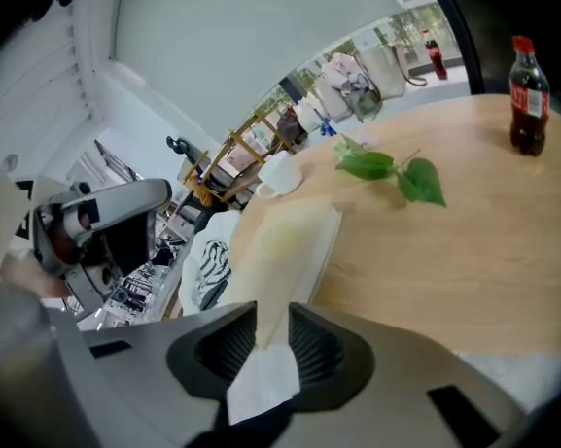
depth at the spot at [201, 241] (cm) = 103.5
nearer to lens (the spot at [239, 148] / the spot at [161, 317]) = spot at [239, 148]
further back: the spot at [232, 113] or the spot at [277, 166] = spot at [232, 113]
camera-to-spot at [373, 226] distance (cm) = 18.4
the spot at [372, 243] depth estimate (cm) = 17.2
3D dist the spot at [161, 317] to the spot at [373, 226] (cm) = 251.1
the spot at [277, 166] distance from the spot at [239, 148] (cm) = 97.9
